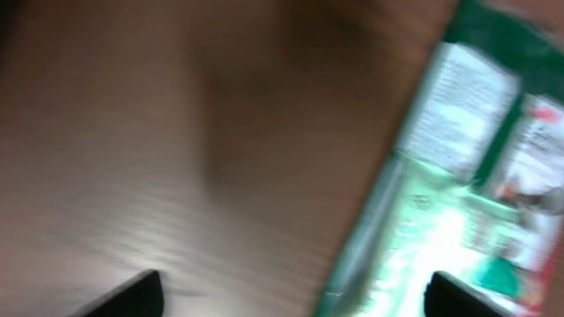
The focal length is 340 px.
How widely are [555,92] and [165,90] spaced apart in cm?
25.3

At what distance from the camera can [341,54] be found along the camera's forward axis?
0.694ft

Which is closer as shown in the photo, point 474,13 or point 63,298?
point 63,298

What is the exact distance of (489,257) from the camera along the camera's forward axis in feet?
0.711

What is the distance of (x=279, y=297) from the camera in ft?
0.701

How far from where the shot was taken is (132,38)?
0.191m

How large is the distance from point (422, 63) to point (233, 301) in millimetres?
195

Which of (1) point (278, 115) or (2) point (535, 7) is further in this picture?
(2) point (535, 7)

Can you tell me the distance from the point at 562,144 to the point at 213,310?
0.835 ft

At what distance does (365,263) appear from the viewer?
0.203 metres

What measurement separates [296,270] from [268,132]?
3.51 inches

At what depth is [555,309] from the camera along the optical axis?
25.2 cm

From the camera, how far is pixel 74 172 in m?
0.189

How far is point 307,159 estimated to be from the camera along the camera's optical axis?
21.1 centimetres

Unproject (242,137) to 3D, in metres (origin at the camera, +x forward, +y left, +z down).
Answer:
(0.204, 0.024, -0.012)

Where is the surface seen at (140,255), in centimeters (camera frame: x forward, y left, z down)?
(19.8, 8.2, 5.7)

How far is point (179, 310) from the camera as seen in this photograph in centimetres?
20.4

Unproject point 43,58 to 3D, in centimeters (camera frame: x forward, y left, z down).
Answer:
(18.4, 12.6, -5.3)

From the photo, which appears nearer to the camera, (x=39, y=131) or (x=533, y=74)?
(x=39, y=131)

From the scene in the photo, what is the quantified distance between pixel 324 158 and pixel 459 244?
9.6 cm

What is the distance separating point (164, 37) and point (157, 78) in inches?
0.93
